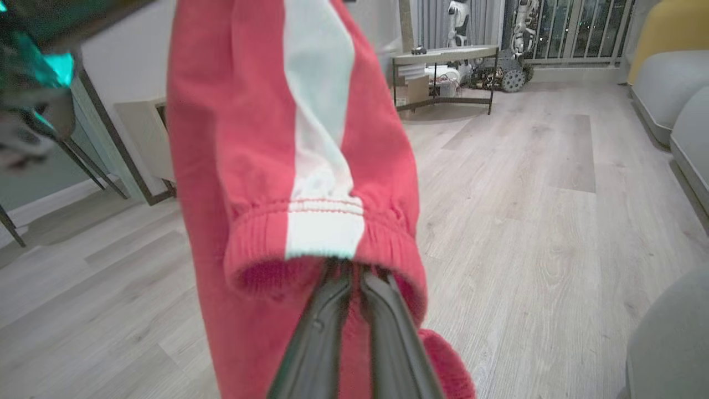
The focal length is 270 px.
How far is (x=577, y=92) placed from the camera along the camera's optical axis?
8.157 feet

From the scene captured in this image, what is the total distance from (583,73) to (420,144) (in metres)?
2.451

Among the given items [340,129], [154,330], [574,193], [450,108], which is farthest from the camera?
[450,108]

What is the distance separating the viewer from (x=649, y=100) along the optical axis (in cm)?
154.6

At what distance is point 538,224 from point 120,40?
189.5 cm

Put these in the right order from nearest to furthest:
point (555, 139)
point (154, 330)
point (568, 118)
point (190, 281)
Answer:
point (154, 330) < point (190, 281) < point (555, 139) < point (568, 118)

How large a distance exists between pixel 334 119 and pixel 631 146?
1912 millimetres

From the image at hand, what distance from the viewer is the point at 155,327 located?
0.763 m

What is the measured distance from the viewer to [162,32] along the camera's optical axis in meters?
1.339

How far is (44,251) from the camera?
48.90 inches

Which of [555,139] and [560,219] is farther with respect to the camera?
[555,139]

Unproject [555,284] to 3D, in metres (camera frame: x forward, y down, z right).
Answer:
(0.715, 0.222, 0.527)

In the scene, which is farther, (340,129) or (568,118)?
(568,118)

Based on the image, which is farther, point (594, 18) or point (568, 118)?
point (594, 18)

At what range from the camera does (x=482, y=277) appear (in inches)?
30.30

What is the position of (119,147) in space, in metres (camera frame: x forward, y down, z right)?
(1.312, -0.253, -1.130)

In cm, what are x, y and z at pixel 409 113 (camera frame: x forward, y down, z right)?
(244.8, -76.0, 49.3)

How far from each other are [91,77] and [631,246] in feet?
6.947

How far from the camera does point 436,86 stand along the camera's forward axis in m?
2.593

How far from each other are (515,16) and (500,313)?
122.25 inches

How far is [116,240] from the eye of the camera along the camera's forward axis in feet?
4.047

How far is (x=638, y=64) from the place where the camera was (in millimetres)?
2076

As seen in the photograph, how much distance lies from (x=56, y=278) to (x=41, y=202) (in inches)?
42.14
